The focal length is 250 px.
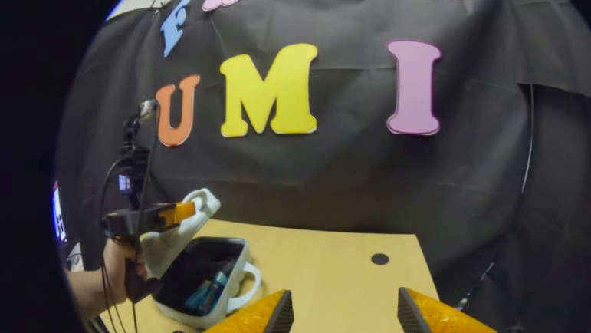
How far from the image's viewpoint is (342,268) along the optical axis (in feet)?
2.114

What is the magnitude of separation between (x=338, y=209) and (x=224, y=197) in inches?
17.51

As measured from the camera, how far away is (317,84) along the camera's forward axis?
75.6cm

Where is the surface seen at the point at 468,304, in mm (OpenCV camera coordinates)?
(817, 719, 812)

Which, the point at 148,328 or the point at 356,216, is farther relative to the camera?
the point at 356,216

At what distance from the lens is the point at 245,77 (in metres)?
0.827

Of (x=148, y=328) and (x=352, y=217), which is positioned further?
(x=352, y=217)

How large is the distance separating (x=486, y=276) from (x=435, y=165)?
65.6 centimetres

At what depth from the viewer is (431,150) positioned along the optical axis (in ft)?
2.303

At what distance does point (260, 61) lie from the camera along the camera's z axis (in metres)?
0.806

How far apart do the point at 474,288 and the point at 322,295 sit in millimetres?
789

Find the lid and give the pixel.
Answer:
(178, 235)

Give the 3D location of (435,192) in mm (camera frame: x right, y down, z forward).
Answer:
(451, 80, 728)

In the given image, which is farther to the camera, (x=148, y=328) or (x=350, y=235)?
(x=350, y=235)

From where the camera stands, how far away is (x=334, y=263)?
673 millimetres

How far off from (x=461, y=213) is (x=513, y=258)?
0.342 metres

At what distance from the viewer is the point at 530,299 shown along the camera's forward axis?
0.474m

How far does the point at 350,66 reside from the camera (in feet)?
2.335
